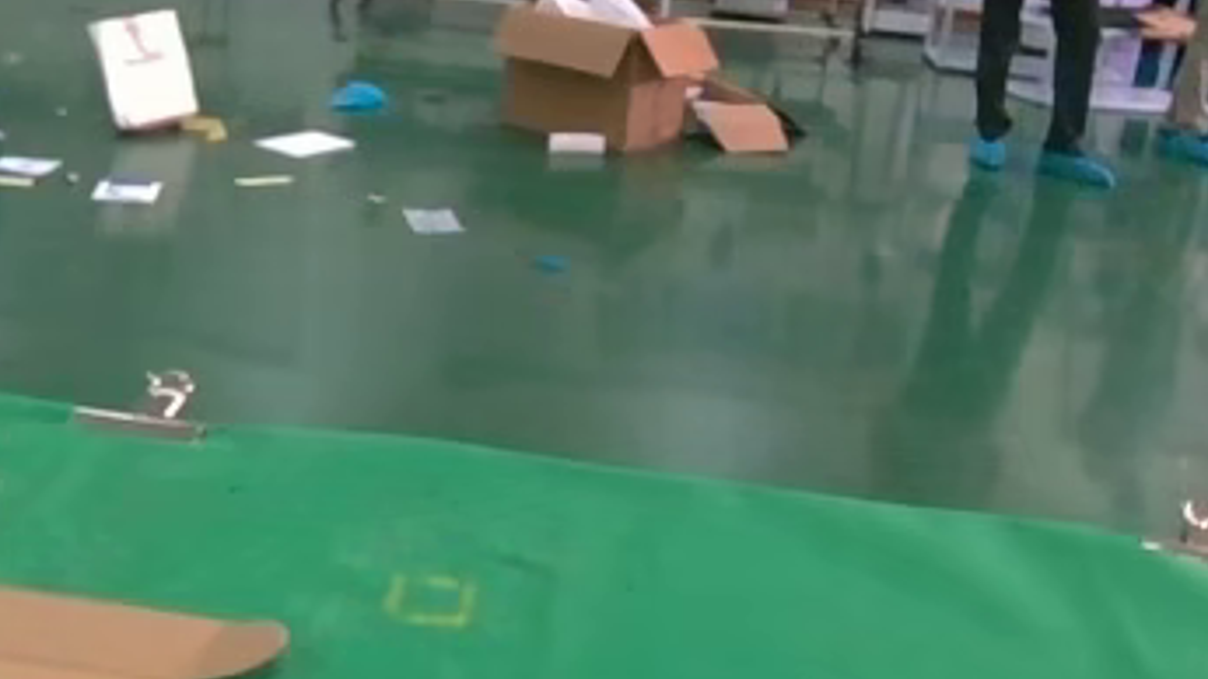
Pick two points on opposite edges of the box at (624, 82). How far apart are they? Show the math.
True size ≈ 59.3 cm
Endpoints: (505, 69), (689, 90)
Size in pixels = √((689 - 505)² + (90 - 69)²) = 185 px
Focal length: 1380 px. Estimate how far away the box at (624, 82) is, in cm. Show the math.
Depth = focal length · true size / size in pixels = 1380 · 59.3 / 185 = 442.3 cm
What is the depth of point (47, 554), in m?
0.64
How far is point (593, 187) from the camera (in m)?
4.04
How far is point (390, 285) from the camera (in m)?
3.20
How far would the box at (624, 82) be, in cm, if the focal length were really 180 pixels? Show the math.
Depth = focal length · true size / size in pixels = 180 · 59.3 / 185 = 57.7 cm
